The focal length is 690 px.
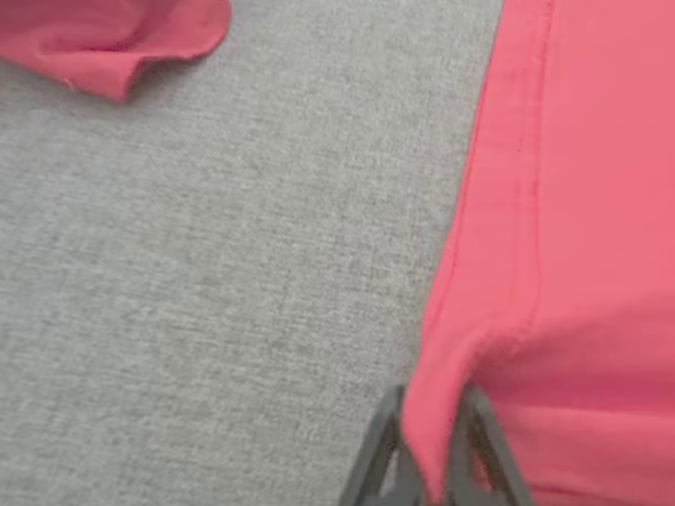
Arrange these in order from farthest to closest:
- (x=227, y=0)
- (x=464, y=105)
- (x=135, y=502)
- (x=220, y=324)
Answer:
(x=227, y=0)
(x=464, y=105)
(x=220, y=324)
(x=135, y=502)

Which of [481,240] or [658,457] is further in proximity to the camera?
[481,240]

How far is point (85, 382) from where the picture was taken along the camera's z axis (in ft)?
0.465

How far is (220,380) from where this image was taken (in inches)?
5.61

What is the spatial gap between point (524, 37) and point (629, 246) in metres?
0.101

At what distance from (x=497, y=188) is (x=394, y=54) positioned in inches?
2.76

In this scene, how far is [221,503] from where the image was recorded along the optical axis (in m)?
0.126

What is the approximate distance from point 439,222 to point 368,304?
0.032 m

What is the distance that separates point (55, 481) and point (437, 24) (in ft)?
0.601

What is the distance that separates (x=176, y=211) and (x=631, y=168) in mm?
120

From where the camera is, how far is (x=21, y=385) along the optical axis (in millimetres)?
141

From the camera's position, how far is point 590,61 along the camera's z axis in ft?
0.751

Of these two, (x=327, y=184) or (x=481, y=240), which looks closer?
(x=481, y=240)

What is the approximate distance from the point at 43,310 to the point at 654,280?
0.132 metres

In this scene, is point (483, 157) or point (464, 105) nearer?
point (483, 157)

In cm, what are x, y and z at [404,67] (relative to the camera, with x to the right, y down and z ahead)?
(2.1, -5.7, 22.0)

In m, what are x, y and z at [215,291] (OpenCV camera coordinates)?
(-0.026, 0.009, 0.157)

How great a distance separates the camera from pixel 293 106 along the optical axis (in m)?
0.202

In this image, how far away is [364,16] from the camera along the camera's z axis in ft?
0.787

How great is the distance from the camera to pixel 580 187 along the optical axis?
0.179m

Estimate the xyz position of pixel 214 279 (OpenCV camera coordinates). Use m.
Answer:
(-0.027, 0.006, 0.159)

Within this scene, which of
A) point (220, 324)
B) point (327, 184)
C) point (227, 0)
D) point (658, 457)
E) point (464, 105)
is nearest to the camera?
point (658, 457)

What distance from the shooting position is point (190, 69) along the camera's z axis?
8.30 inches
